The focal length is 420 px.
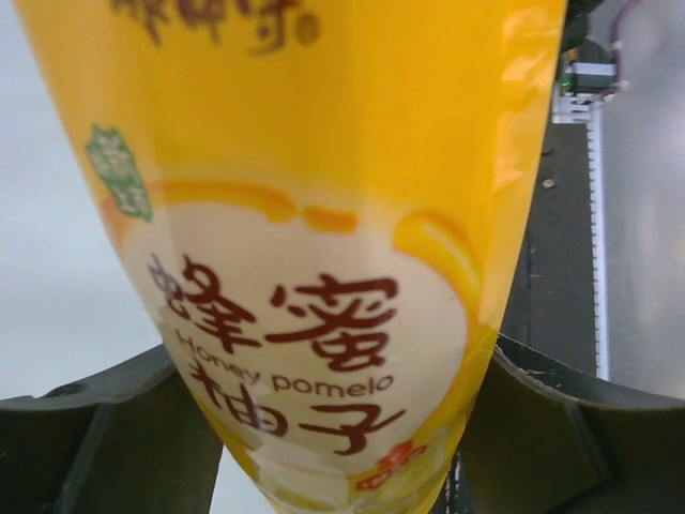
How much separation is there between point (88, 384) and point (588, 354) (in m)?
0.402

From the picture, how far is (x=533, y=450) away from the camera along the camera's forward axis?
74mm

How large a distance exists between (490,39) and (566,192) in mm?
418

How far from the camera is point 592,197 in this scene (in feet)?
1.339

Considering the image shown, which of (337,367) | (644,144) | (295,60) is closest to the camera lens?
(295,60)

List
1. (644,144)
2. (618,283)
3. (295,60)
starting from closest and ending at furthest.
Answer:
(295,60), (618,283), (644,144)

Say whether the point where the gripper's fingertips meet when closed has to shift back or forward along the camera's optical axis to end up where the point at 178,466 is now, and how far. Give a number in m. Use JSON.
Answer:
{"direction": "back", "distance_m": 0.059}

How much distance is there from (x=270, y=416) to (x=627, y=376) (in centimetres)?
40.6

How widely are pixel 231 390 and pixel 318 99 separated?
52 millimetres

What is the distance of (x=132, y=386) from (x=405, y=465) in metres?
0.057

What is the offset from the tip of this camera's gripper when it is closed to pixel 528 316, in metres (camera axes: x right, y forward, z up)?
(0.171, 0.237, -0.034)

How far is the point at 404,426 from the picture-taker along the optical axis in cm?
7.7

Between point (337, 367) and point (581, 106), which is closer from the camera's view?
point (337, 367)

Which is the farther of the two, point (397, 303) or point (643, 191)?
point (643, 191)

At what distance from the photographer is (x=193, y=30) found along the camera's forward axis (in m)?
0.042

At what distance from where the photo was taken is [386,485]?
89 mm

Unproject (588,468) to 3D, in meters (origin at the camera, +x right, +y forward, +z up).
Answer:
(0.034, 0.059, -0.029)

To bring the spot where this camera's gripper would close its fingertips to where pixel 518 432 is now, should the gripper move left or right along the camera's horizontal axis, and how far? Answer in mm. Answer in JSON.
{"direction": "right", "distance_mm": 35}

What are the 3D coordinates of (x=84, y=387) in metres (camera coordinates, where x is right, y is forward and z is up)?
(-0.049, 0.077, -0.024)

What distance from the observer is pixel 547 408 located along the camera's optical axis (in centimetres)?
6.9

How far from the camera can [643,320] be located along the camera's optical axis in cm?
38.0

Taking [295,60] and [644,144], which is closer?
[295,60]

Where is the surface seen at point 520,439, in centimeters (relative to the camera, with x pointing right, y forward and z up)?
(3.3, 7.9, -3.4)

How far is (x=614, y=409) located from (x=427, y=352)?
2.6 centimetres

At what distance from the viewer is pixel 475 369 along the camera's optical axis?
85 mm

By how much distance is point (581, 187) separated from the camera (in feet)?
1.346

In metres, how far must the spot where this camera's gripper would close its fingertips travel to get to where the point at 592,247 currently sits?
0.344
